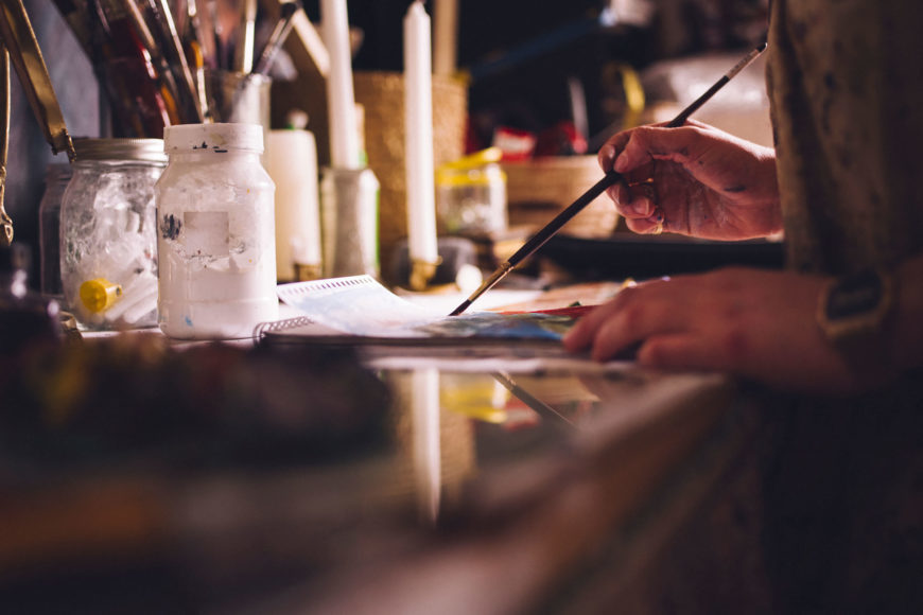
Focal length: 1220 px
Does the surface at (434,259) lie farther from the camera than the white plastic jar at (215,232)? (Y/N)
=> Y.
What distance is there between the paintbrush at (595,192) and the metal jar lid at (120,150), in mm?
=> 350
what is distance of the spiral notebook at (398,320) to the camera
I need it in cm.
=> 81.1
